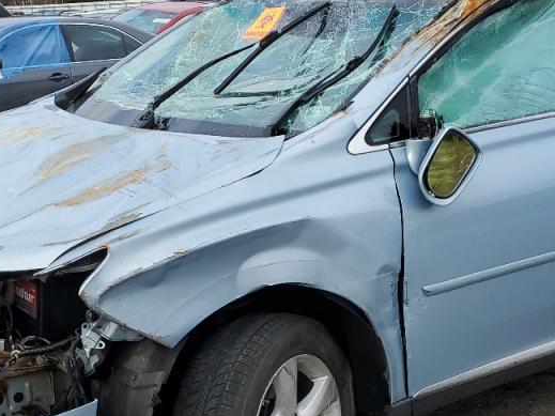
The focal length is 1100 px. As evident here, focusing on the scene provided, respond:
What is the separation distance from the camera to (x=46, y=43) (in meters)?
11.0

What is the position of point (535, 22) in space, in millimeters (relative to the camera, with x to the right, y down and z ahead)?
(916, -653, 3957)

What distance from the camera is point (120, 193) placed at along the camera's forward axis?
126 inches

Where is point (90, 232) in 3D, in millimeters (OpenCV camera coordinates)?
(-500, 68, 2952)

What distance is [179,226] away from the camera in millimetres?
2976

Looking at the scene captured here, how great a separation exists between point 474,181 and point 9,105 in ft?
25.4

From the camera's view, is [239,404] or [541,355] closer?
[239,404]

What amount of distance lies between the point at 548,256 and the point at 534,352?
1.18 ft

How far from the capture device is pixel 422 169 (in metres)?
3.43

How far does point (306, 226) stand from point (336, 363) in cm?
45

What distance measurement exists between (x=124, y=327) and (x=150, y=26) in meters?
11.3

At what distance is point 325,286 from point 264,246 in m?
0.24

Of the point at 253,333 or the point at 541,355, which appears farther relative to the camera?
the point at 541,355

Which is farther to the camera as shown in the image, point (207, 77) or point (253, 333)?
point (207, 77)

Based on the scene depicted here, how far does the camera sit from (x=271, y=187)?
318 cm

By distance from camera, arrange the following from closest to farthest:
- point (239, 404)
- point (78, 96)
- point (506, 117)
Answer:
1. point (239, 404)
2. point (506, 117)
3. point (78, 96)

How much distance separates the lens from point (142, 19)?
14.3m

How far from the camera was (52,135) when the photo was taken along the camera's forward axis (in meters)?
3.91

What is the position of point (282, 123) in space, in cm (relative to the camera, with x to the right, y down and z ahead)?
(2, -27, 352)

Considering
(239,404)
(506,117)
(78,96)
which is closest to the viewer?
(239,404)

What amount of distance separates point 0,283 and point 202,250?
23.3 inches

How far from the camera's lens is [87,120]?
13.4 ft

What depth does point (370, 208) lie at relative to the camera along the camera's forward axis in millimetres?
3331
